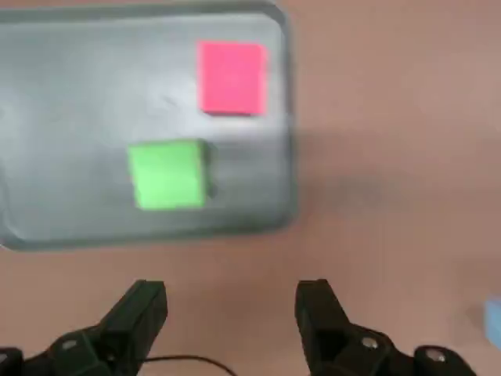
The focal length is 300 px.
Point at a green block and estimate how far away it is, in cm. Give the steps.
Location: (167, 172)
Opposite edges: (132, 179), (204, 172)
Apparent size = √((204 - 132)² + (179 - 172)²) = 72 px
Real size ≈ 6.9 cm
Distance = focal length · real size / apparent size = 300 · 6.9 / 72 = 28.8 cm
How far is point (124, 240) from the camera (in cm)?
36.3
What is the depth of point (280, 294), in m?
0.40
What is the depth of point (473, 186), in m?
0.38
